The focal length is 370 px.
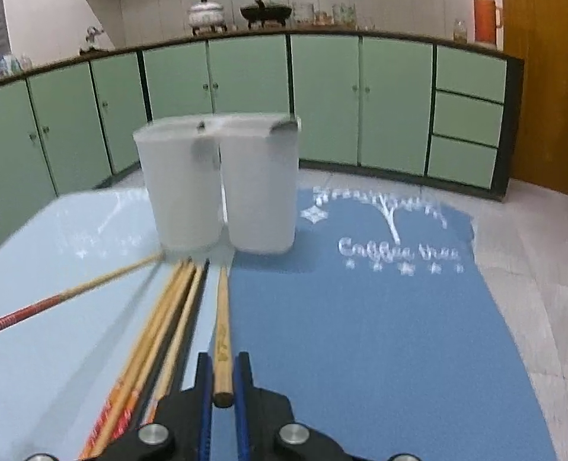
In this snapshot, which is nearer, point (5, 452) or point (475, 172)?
point (5, 452)

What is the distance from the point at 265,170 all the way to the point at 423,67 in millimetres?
1636

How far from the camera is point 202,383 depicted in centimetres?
9.4

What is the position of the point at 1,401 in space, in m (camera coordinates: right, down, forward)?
(-0.205, 0.123, 0.185)

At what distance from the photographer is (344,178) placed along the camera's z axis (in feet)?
6.328

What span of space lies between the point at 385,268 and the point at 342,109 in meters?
1.641

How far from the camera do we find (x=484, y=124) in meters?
1.596

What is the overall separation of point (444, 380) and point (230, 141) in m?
0.253

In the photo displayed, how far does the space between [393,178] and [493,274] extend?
84.6 centimetres

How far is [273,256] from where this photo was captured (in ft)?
1.161

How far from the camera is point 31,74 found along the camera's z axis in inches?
48.99

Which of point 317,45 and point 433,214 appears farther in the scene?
point 317,45

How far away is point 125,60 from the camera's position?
187.1cm

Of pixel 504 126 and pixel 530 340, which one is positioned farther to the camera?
pixel 504 126

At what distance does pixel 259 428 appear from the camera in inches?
2.89

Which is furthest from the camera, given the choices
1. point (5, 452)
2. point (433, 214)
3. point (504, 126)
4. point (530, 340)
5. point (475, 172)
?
point (475, 172)

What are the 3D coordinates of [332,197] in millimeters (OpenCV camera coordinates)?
(63, -44, 471)

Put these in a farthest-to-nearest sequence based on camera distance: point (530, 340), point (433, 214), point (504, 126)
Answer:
1. point (504, 126)
2. point (530, 340)
3. point (433, 214)

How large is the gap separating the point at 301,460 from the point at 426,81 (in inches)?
73.84

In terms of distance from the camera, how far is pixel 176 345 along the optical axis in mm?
246

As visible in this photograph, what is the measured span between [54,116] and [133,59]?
0.743 meters

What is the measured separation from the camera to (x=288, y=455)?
0.064 meters

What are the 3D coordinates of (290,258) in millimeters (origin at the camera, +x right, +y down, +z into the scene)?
(7, 27, 352)
